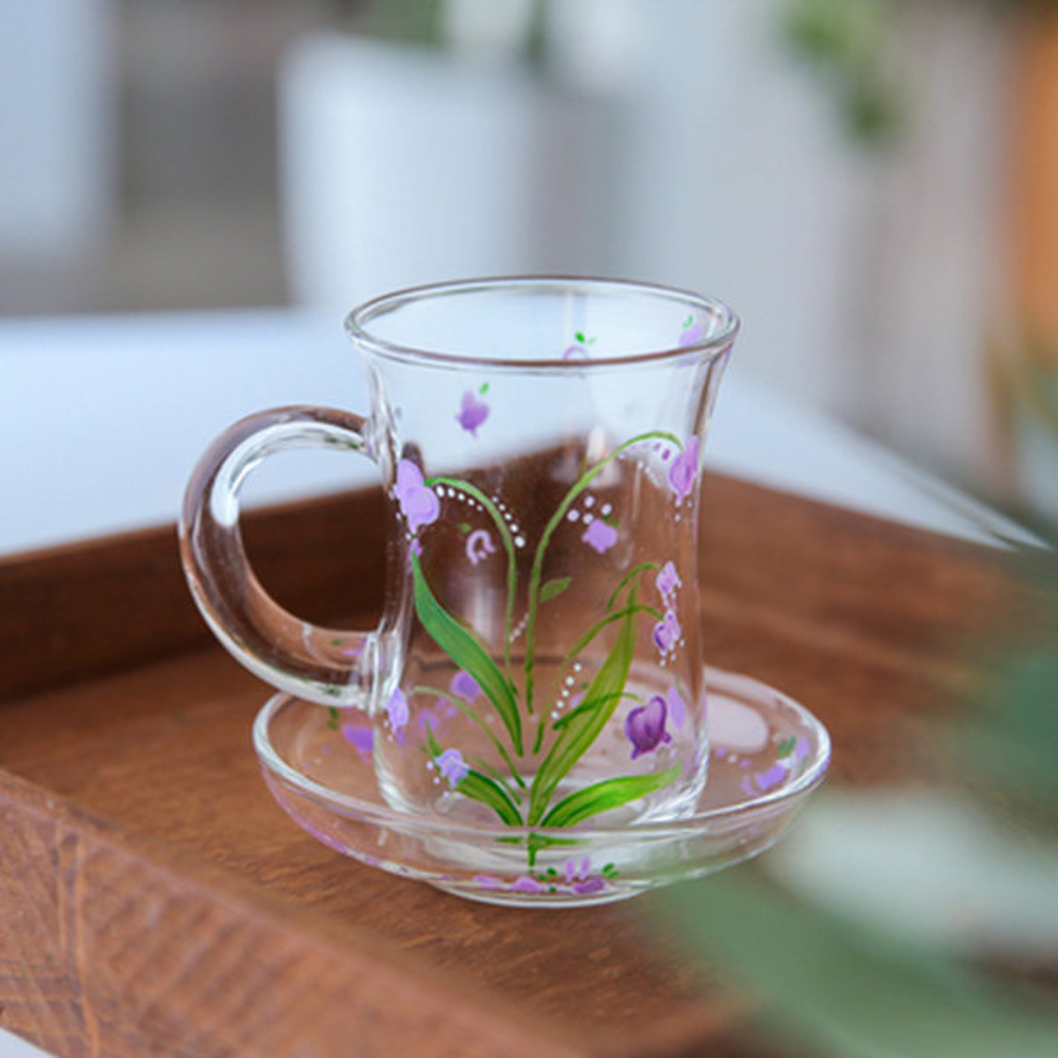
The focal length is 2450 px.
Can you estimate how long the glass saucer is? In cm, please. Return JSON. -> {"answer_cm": 10.2}
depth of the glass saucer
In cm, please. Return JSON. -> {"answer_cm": 45.5}
